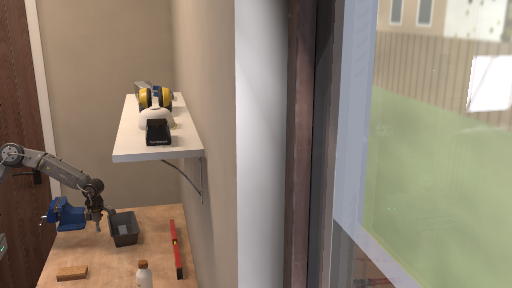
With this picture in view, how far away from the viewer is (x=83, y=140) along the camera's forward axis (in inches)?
104.17

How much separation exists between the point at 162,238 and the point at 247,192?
1.464 meters

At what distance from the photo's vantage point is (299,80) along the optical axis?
69.0 cm

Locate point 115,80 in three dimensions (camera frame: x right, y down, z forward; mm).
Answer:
(-811, -366, 2593)

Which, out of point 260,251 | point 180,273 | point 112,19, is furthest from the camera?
point 112,19

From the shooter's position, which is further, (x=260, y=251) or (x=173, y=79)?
(x=173, y=79)

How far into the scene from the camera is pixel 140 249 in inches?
80.02

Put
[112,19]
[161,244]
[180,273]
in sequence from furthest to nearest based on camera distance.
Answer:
[112,19] > [161,244] > [180,273]

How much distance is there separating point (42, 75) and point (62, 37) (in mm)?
238

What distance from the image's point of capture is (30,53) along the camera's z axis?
8.052 ft

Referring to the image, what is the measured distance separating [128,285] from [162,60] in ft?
4.426

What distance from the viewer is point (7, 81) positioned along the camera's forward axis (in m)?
2.467

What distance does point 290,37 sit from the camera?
70.1 centimetres

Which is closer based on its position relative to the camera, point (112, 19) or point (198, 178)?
point (198, 178)

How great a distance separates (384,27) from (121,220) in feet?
8.590

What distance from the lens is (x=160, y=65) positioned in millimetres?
2626

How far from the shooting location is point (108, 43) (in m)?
2.529

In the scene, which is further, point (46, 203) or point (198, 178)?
point (46, 203)

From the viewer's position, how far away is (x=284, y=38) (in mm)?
718

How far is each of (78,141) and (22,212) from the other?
1.812ft

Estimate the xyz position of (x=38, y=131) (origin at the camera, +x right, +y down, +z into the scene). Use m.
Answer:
(-1.247, -0.072, 2.577)

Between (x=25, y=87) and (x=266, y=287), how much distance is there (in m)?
2.183

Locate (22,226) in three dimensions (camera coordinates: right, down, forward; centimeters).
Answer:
(-140.7, 49.7, 270.7)
